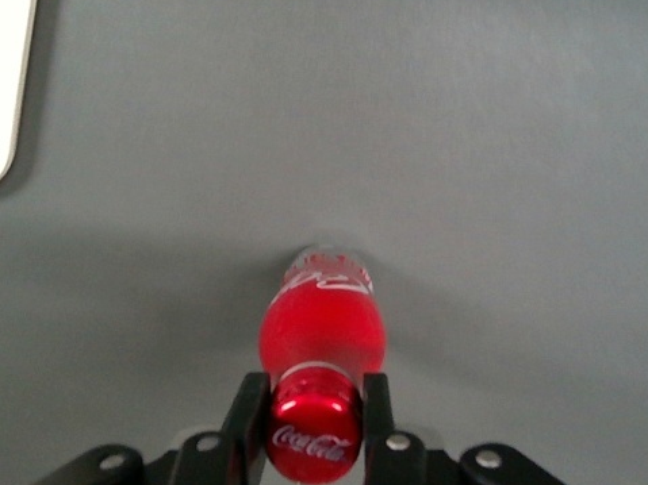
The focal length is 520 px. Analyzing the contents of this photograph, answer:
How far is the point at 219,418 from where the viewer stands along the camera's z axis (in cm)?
34.8

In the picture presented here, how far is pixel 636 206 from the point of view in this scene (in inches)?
12.42

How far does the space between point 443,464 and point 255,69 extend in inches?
10.19

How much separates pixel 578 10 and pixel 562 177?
9.9cm

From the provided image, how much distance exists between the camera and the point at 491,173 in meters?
0.315

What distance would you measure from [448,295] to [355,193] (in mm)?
87

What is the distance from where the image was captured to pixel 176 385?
0.346 meters

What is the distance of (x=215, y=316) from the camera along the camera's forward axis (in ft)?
1.103

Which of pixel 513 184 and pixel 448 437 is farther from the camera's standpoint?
pixel 448 437

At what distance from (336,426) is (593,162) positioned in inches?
10.27

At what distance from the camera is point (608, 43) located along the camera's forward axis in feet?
0.981

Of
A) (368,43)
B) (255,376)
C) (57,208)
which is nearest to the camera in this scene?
(255,376)

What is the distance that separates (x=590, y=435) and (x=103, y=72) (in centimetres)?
38.8

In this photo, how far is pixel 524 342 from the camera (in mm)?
333

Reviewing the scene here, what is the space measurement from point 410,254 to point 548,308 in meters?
0.096

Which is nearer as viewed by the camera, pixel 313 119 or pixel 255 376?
pixel 255 376

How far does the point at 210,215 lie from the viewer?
12.79 inches

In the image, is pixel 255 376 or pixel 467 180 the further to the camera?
pixel 467 180

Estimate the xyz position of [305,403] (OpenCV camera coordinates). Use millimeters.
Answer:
(-5, 40, 130)

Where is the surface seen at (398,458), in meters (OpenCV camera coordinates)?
(0.015, 0.043, 0.103)

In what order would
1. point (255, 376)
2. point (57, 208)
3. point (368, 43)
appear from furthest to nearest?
point (57, 208) → point (368, 43) → point (255, 376)

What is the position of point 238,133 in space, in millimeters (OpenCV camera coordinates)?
(-51, -67, 315)

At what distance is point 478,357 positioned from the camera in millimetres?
335
